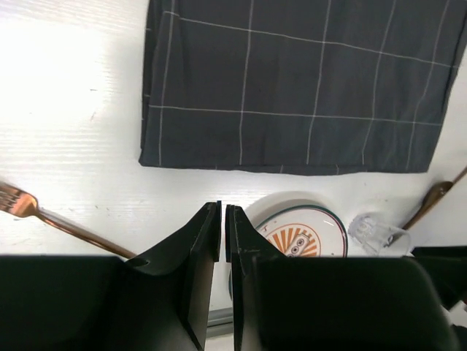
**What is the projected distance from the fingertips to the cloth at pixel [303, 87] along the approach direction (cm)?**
Around 22.9 centimetres to go.

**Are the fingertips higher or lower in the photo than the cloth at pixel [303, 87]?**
The fingertips are lower in the photo.

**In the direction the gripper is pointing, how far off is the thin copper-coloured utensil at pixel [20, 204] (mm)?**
77 millimetres ahead.

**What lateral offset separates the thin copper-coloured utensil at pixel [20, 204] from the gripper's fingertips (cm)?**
20.9 centimetres left, more or less.

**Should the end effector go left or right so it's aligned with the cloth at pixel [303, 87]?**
Right, I think.

